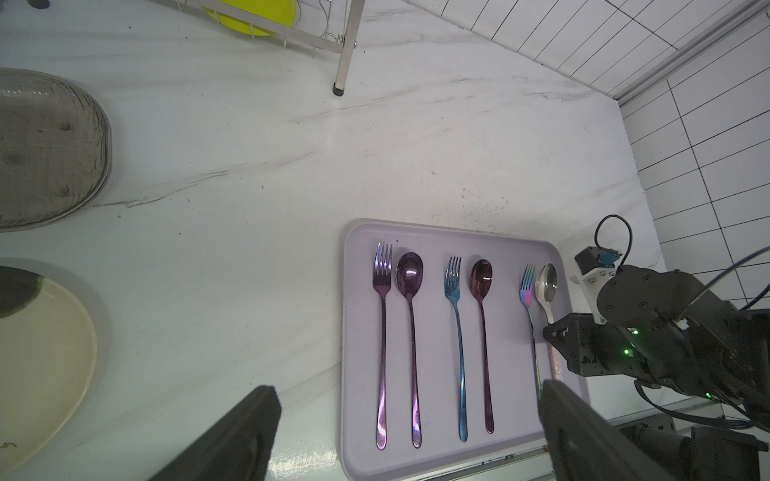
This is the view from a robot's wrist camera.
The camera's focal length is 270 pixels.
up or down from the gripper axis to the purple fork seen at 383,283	down
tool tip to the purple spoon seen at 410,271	24.7 centimetres
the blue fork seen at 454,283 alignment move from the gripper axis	right by 8.7 centimetres, down by 13.5 centimetres
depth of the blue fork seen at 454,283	38.0 centimetres
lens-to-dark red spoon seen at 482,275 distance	38.4 centimetres
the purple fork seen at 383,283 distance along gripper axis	21.7 centimetres
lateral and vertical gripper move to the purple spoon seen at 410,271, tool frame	right by 2.3 centimetres, down by 9.9 centimetres
